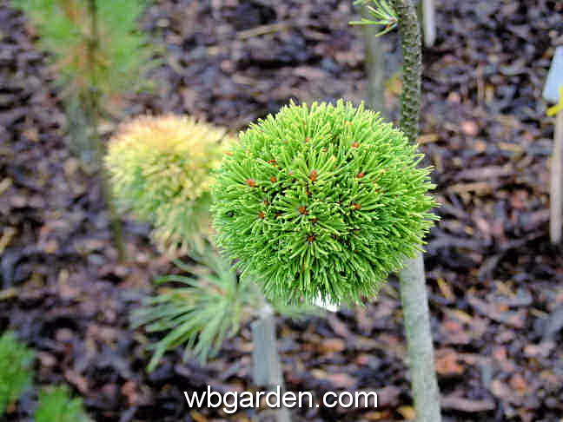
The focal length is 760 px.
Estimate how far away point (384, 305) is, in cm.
65.2
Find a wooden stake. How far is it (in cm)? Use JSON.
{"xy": [556, 183], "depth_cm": 61.6}
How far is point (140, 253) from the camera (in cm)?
72.8
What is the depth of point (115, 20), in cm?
57.2
